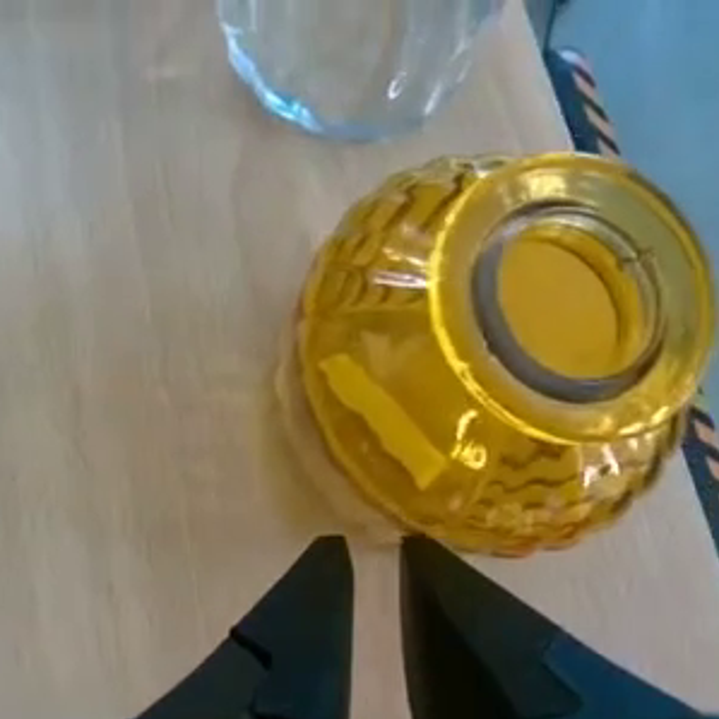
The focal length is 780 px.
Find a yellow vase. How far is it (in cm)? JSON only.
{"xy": [501, 345], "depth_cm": 9.8}
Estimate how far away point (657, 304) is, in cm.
9.6
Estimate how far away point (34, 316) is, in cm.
17.6
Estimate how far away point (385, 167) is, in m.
0.196
